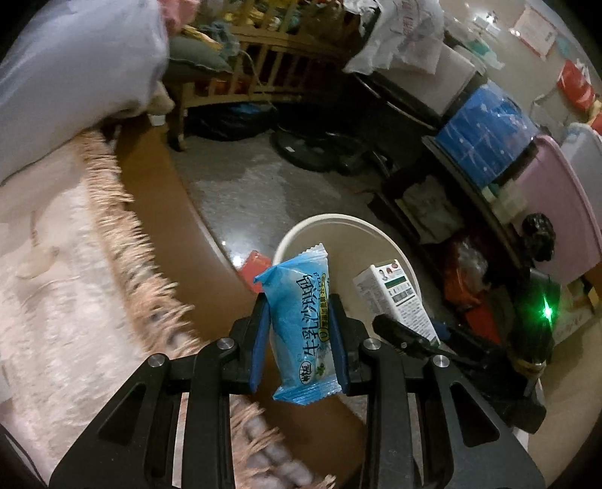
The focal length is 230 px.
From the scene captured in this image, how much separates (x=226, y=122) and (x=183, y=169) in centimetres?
28.0

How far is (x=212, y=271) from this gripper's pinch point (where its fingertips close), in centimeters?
9.2

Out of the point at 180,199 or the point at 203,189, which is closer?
the point at 180,199

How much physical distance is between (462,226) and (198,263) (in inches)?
37.86

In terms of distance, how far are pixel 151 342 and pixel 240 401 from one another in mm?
69

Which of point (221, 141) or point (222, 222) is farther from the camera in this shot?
point (221, 141)

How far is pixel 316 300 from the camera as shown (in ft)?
0.359

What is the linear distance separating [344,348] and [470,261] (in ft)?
3.327

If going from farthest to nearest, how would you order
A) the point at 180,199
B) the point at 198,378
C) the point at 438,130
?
1. the point at 438,130
2. the point at 180,199
3. the point at 198,378

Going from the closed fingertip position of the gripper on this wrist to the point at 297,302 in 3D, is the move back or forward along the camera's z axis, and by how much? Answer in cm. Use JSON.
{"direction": "back", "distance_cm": 2.3}

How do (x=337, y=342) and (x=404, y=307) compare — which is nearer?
(x=337, y=342)

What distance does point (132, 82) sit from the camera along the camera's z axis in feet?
0.515

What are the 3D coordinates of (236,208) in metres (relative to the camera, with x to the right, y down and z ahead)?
(-0.217, -0.129, 0.792)

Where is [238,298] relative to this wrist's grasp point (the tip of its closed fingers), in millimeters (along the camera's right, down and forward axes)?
(-49, 9, 51)

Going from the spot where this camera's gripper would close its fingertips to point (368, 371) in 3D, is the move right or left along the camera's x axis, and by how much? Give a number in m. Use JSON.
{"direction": "right", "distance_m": 0.024}

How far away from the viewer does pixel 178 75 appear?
25.1cm

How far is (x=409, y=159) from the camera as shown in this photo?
1001mm

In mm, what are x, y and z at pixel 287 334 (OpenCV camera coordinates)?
(-5, 43, 106)

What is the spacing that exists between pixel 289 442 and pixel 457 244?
101.0 centimetres

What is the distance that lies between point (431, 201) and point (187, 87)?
1051 mm

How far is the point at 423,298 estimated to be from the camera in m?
0.857

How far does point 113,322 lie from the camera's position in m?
0.125

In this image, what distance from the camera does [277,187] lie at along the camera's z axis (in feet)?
2.993

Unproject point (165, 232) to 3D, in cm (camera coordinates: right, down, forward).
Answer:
(-12.0, -1.2, 18.6)

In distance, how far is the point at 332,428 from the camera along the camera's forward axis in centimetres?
14.3

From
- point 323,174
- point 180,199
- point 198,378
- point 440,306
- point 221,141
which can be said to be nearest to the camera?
point 198,378

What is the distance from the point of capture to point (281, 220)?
0.834 metres
